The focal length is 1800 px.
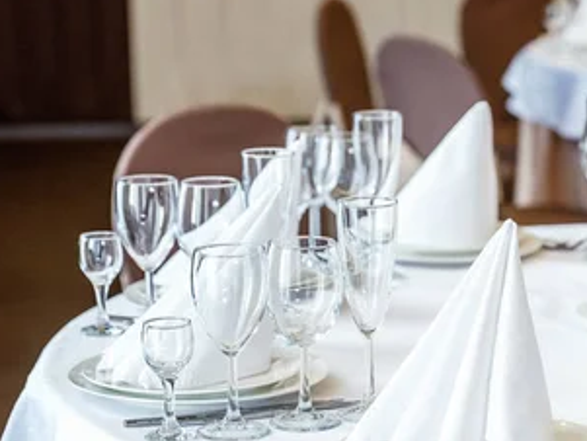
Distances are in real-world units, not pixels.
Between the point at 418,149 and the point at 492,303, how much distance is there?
355cm

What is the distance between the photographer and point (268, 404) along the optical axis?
6.85 feet

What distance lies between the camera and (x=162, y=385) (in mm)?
2028

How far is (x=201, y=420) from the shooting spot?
6.70 feet

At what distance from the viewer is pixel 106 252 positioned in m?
2.40

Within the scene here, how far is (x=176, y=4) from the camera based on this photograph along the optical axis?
9.90 m

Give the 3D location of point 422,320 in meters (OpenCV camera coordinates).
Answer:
(0.18, 0.14, 2.47)

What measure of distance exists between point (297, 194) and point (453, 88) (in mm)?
2783

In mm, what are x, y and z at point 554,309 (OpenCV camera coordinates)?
(364, 124, 2498)

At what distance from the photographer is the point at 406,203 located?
9.20ft

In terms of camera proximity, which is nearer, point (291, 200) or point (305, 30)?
point (291, 200)

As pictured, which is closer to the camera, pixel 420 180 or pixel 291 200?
pixel 291 200

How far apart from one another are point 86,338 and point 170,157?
1184mm

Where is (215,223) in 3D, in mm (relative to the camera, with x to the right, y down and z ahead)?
(-101, 4, 2355)

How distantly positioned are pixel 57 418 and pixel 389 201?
47cm

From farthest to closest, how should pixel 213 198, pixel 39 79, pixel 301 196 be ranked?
pixel 39 79
pixel 301 196
pixel 213 198

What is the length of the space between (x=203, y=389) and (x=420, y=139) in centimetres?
337

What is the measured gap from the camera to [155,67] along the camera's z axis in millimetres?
9933

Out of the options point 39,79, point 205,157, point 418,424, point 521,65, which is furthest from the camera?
point 39,79

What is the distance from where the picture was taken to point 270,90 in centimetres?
999

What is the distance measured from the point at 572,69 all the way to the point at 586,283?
273 centimetres

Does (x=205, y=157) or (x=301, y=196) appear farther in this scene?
(x=205, y=157)

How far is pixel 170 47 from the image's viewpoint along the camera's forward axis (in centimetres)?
993
